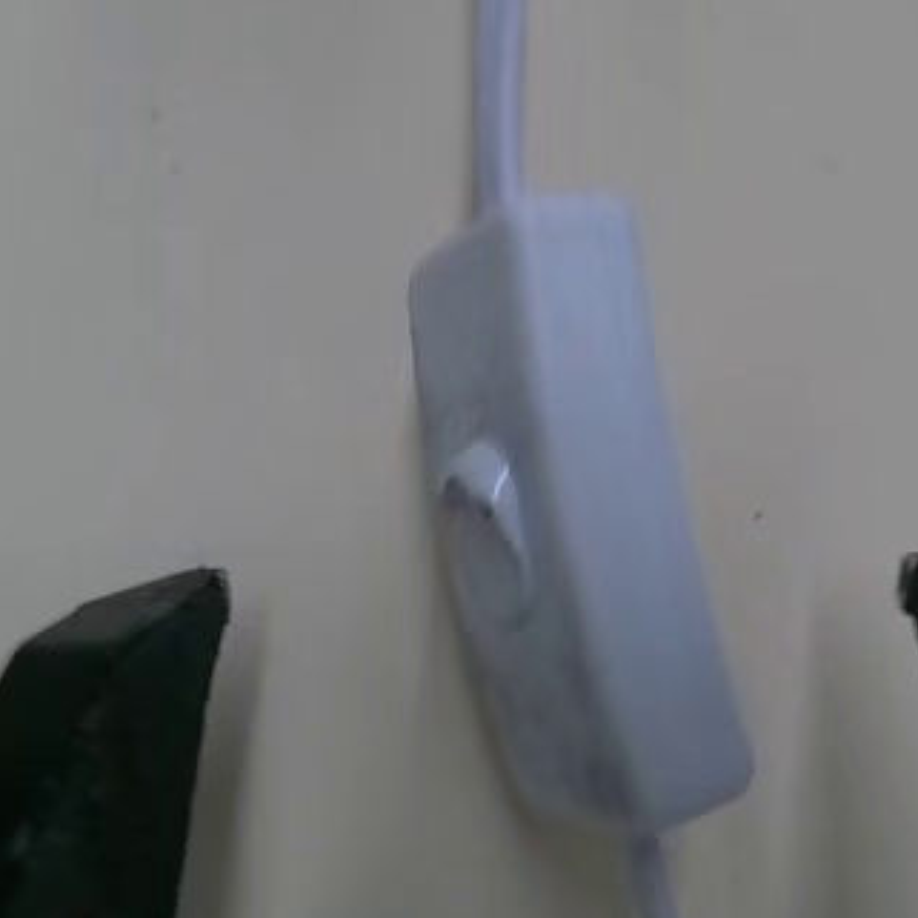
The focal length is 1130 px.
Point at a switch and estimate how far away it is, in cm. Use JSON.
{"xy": [570, 541], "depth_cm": 9.6}
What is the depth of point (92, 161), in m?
0.126
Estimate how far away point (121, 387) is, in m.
0.122
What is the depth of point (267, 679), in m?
0.121
